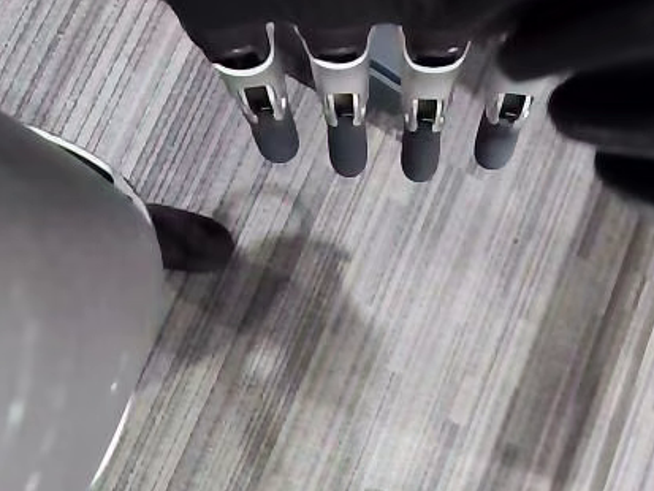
Question: Depth-wise, which is further back, pixel [464, 346] or pixel [493, 102]? Answer in JSON.
Answer: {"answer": "pixel [464, 346]"}

Question: Looking at this photo, what's the depth of pixel [621, 258]? In inches, please. Answer in JSON.
Answer: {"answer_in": 27.4}

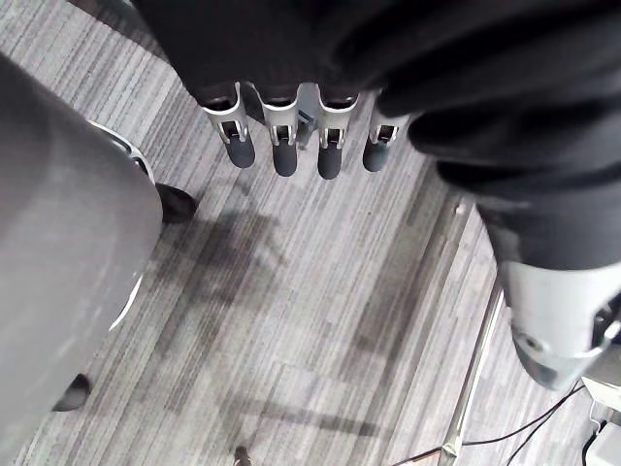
Question: Depth-wise, which is further back, pixel [326, 90] or pixel [584, 212]? Answer in JSON.
Answer: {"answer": "pixel [326, 90]"}

Question: Looking at this photo, what's the depth of pixel [194, 314]? In inches, please. Answer in JSON.
Answer: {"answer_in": 22.7}

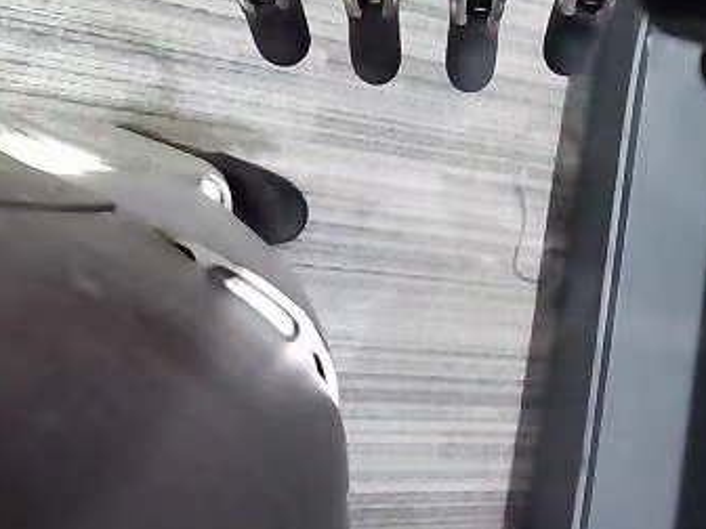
Question: Depth-wise, which is further back, pixel [646, 376] or pixel [396, 454]? Answer in JSON.
Answer: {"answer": "pixel [396, 454]"}

Question: Looking at this photo, what's the depth of pixel [490, 307]? In inches, please. Answer in JSON.
Answer: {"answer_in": 25.5}

